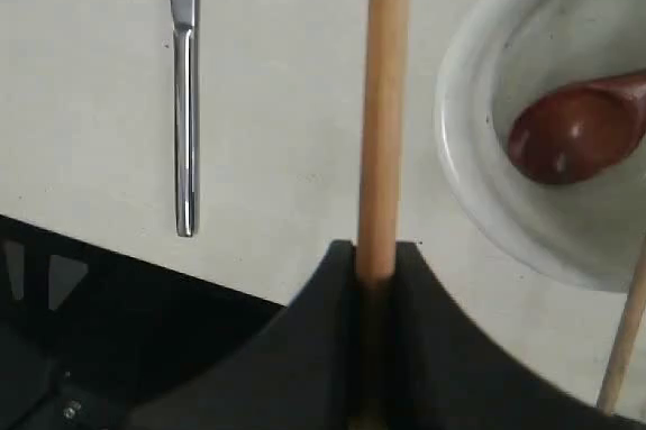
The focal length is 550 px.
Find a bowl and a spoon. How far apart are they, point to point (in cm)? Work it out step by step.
Bowl: pixel (615, 1), depth ≈ 22.9 cm
Spoon: pixel (585, 126), depth ≈ 21.9 cm
Gap across the image ≈ 5.4 cm
Depth gap = 22.9 - 21.9 = 1.0 cm
Straight-line distance = sqrt(gap across the image^2 + depth gap^2) = sqrt(5.4^2 + 1.0^2) = 5.5 cm
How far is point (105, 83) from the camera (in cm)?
30.1
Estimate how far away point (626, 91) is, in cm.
21.5
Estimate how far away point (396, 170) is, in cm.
10.2
